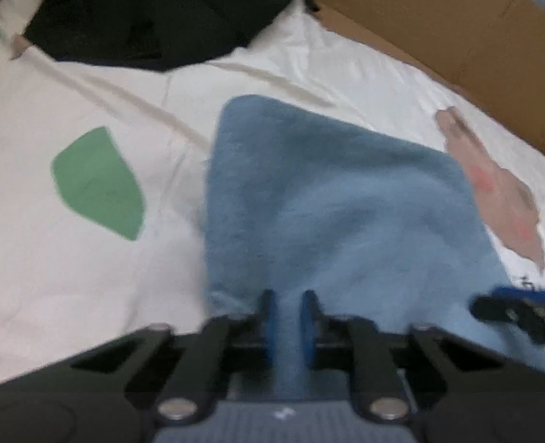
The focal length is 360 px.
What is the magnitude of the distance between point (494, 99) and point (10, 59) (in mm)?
691

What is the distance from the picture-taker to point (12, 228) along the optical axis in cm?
16.8

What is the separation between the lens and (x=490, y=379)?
0.211 ft

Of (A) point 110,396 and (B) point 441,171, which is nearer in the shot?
(A) point 110,396

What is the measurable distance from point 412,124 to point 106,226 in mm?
322

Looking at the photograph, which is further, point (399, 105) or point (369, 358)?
point (399, 105)

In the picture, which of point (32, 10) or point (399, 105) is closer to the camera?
point (32, 10)

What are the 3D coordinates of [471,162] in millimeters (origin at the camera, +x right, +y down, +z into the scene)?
(229, -67, 371)

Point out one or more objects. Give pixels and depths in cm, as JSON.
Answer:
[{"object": "blue cloth", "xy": [336, 205], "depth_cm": 18.0}]

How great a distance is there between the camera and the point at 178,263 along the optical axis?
199 millimetres

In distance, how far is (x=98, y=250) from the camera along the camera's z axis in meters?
0.183

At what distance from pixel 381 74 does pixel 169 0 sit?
265mm

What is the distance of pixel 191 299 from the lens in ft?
0.632

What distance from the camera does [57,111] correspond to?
21.5 centimetres

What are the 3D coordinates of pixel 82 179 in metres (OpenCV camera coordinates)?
(-0.116, -0.025, 0.198)

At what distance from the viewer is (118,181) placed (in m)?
0.208

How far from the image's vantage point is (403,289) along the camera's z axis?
0.176 m

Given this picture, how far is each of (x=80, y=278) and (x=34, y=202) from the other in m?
0.057
